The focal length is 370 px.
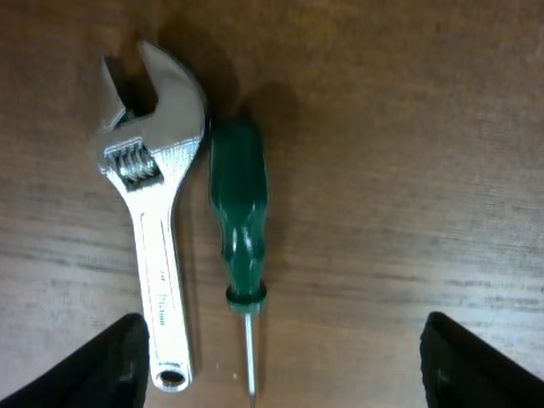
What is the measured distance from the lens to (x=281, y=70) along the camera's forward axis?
12.0cm

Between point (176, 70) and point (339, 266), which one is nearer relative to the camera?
point (176, 70)

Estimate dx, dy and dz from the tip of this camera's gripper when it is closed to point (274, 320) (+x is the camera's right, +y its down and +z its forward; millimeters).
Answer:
(-4, 16, 64)

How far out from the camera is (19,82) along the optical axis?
0.422 feet

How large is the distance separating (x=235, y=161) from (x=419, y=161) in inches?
2.55

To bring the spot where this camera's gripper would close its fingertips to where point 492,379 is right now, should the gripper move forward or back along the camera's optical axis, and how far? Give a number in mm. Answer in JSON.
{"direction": "back", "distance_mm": 31}

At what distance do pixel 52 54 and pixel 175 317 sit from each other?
108 mm

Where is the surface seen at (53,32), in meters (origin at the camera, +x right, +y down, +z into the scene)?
(-0.069, -0.055, 0.121)

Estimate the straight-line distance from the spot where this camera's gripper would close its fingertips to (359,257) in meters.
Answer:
0.059

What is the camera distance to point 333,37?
0.114m

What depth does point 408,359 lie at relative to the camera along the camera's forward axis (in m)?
0.163

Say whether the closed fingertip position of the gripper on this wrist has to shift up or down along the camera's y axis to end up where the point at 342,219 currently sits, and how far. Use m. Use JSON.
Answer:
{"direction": "up", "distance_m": 0.028}

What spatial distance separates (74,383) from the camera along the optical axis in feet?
0.215

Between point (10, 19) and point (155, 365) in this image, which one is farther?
point (155, 365)

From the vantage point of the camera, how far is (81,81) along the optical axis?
0.127 meters

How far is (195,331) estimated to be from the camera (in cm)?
16.5

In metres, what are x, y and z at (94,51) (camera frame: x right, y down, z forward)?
(-0.057, -0.049, 0.123)

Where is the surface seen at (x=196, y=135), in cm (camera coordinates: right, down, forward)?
(-2.4, -2.2, 12.0)

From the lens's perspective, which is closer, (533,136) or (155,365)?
(533,136)

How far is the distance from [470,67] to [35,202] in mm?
164

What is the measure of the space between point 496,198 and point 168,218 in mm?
121

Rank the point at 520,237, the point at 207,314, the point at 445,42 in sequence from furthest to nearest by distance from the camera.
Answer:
1. the point at 207,314
2. the point at 520,237
3. the point at 445,42

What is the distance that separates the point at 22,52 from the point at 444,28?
13.6 cm

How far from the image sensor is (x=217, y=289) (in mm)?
155

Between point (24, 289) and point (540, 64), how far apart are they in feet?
0.704

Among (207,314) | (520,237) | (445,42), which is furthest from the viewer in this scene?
(207,314)

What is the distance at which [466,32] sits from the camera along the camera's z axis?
0.110m
